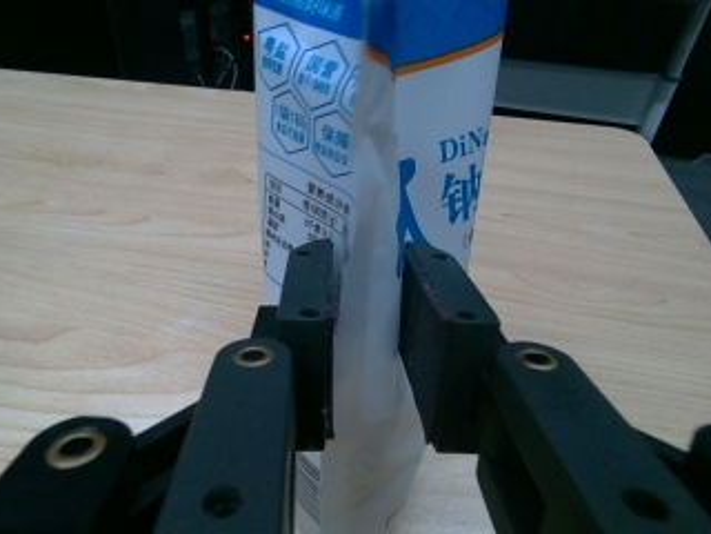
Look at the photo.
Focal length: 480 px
- Please report the distance between the lens and the carton located at x=381, y=134.
A) 8.3 cm B) 5.2 cm
- A
- What distance is there between pixel x=163, y=399 and the carton located at x=381, y=134?
A) 27.3 cm B) 16.1 cm
- B
- Now find how far pixel x=194, y=272 is from pixel x=9, y=114.
A) 22.1 cm B) 45.1 cm C) 64.3 cm D) 31.6 cm
- D
- distance from camera to pixel x=9, y=114?
A) 42.3 cm B) 27.9 cm
- A
- What's the range from the camera to pixel x=372, y=205?
A) 8.8 cm B) 5.2 cm
- A
- Which object has the greater depth, pixel x=407, y=105 or pixel x=163, y=399?
A) pixel x=163, y=399 B) pixel x=407, y=105
- A
- What distance is pixel x=445, y=368 from the camera at?
A) 19.4 cm B) 31.0 cm C) 7.6 cm D) 12.1 cm
- C
- How far would I have to move to get from pixel x=445, y=368 to pixel x=407, y=105 in a straight line?
A) 4.5 cm B) 9.1 cm
- A
